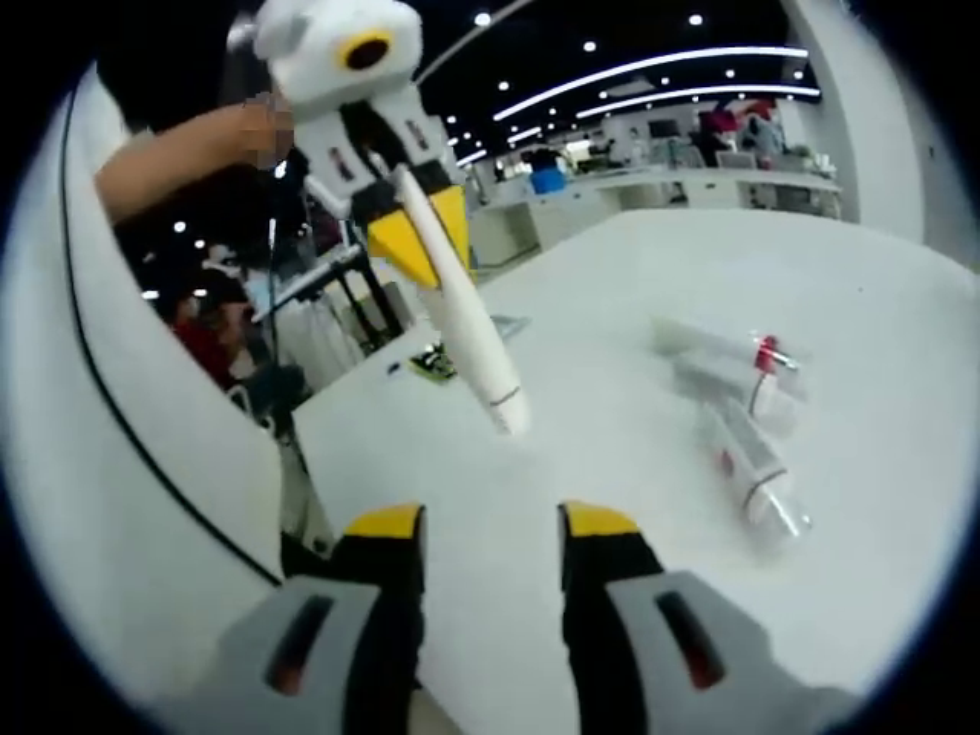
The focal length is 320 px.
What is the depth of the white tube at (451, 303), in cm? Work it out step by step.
True size ≈ 2.9 cm
Opposite edges: (431, 314), (476, 291)
Apparent size = sqrt((476 - 431)^2 + (314 - 291)^2) = 51 px
Depth = focal length * true size / apparent size = 320 * 2.9 / 51 = 18.2 cm
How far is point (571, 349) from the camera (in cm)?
34.6
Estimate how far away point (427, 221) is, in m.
0.148
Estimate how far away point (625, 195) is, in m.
2.498
